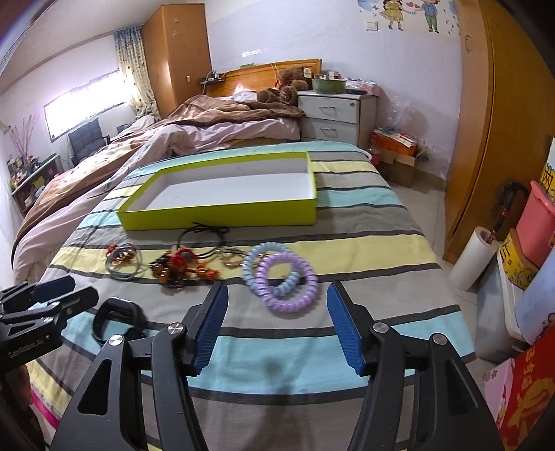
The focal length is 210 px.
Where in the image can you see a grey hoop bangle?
[123, 267]

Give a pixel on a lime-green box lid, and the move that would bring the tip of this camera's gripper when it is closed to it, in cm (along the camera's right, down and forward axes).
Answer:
(222, 215), offset (-6.1, -5.6, 10.5)

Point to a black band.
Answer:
[116, 317]

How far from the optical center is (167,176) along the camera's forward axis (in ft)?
1.21

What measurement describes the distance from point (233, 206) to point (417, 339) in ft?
0.67

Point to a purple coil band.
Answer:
(288,284)

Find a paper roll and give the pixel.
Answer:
(474, 260)

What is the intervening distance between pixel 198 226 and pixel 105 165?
2.915 ft

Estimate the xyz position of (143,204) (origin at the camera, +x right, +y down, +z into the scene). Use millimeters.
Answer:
(-225, -48, 311)

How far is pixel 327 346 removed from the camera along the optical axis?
13.5 centimetres

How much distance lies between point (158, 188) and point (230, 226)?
0.703ft

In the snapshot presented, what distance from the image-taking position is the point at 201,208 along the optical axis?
229mm

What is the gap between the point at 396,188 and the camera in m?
1.25

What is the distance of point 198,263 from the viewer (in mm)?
197

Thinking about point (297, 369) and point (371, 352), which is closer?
point (371, 352)

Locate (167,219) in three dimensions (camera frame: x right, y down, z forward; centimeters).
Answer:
(-13.6, -1.7, 24.4)

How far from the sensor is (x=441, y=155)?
1.10 meters

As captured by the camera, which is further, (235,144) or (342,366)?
(235,144)

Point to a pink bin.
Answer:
(536, 226)

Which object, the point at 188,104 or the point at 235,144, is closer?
the point at 235,144

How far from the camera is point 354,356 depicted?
0.224ft

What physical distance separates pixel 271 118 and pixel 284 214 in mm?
1092

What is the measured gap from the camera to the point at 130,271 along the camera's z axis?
0.21 metres
